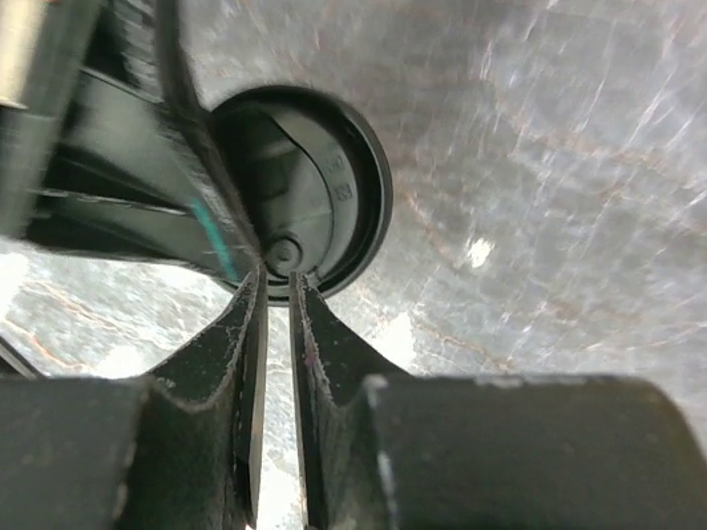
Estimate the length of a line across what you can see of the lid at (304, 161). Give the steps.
Physical size ≈ 7.9 cm
Edges: (279, 86), (347, 284)
Size in pixels = sqrt((347 - 279)^2 + (284 - 86)^2) = 209 px
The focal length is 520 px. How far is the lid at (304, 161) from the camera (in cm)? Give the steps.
Distance from the camera = focal length * physical size / size in pixels = 520 * 7.9 / 209 = 19.7 cm
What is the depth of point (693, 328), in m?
0.248
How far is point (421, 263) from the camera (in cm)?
28.2
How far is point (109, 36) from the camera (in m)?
0.126
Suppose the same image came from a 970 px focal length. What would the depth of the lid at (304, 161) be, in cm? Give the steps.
Distance from the camera = focal length * physical size / size in pixels = 970 * 7.9 / 209 = 36.7 cm
